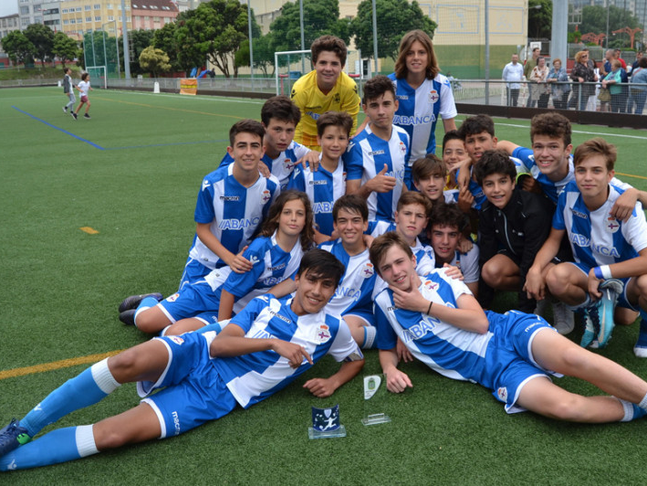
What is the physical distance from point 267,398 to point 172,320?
112 centimetres

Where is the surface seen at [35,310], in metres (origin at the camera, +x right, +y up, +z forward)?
(-2.17, -0.50, 4.99)

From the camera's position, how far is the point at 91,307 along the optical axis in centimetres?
504

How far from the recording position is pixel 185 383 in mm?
3325

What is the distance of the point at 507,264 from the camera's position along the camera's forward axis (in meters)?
4.31

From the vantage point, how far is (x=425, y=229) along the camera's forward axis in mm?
4541

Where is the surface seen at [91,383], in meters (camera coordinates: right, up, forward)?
(-1.03, -0.62, 2.96)

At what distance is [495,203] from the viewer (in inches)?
165

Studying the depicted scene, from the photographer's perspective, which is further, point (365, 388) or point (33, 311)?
point (33, 311)

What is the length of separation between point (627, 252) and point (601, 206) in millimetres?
336

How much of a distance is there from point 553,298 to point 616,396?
1228 mm

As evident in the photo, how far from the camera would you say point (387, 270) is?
3562 mm

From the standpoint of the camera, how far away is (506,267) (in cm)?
430

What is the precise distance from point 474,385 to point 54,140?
15935 mm

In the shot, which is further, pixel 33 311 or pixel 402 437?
pixel 33 311

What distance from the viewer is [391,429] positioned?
10.4ft

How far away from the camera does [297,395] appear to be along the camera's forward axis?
359 cm

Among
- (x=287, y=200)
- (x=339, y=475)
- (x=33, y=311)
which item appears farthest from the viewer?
(x=33, y=311)

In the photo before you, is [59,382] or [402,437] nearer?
[402,437]

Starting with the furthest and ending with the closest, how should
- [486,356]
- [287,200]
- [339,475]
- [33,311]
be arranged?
[33,311]
[287,200]
[486,356]
[339,475]

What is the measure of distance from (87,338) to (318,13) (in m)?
38.5

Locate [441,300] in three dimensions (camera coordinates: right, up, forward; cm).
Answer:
(65, -32, 361)

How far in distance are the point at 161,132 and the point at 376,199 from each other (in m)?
14.5
